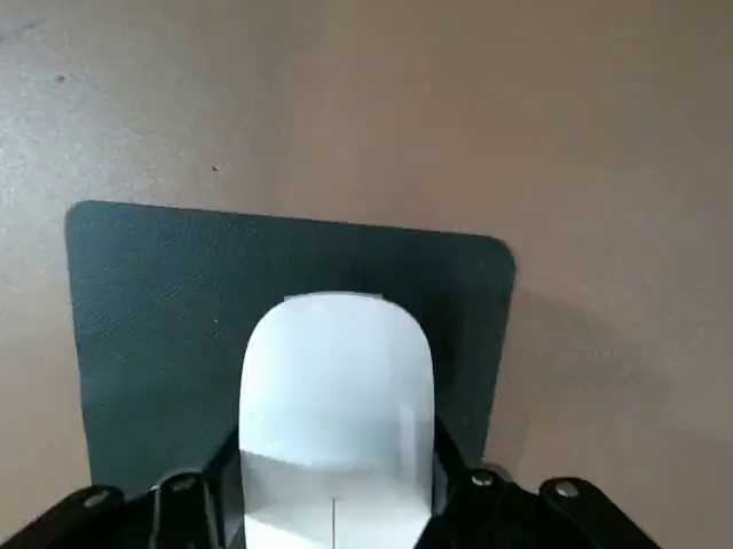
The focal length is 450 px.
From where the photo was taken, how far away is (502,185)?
0.14 meters

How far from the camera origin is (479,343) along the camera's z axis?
157 mm

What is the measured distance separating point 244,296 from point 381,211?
5.9 cm

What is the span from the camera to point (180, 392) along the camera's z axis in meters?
0.17

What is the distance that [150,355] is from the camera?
173 mm

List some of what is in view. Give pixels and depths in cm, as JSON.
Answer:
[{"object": "white mouse", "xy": [336, 411], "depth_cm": 13.1}]

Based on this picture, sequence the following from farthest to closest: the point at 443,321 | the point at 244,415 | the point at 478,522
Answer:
the point at 443,321, the point at 244,415, the point at 478,522

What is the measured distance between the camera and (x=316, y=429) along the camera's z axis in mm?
131

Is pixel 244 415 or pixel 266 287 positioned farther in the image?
pixel 266 287

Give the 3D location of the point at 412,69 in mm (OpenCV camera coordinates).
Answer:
(14, -65, 138)

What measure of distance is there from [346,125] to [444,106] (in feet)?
0.10

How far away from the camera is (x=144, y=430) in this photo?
18.2 cm

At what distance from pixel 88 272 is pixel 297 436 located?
4.12 inches

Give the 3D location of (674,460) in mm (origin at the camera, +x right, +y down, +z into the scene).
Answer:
(112, 67, 160)

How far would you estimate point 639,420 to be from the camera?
6.22 inches

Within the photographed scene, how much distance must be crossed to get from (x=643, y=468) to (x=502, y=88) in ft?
0.48

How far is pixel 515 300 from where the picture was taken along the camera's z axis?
0.500 feet

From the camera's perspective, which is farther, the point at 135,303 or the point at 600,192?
the point at 135,303
